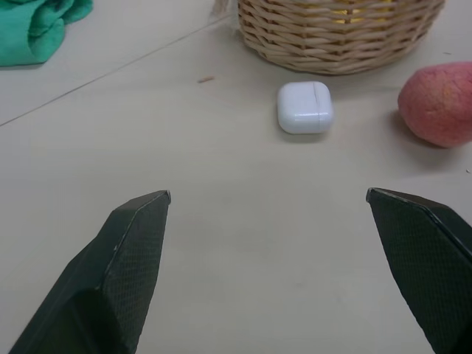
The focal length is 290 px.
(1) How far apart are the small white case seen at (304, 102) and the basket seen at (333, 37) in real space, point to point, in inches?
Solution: 2.5 in
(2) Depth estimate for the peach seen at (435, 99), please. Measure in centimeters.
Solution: 19.4 cm or so.
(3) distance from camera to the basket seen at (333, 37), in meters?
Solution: Roughly 0.239 m from the viewpoint.
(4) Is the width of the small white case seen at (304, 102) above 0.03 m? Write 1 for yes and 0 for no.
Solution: 1
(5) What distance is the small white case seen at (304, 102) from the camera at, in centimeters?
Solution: About 23.0 cm from the camera.
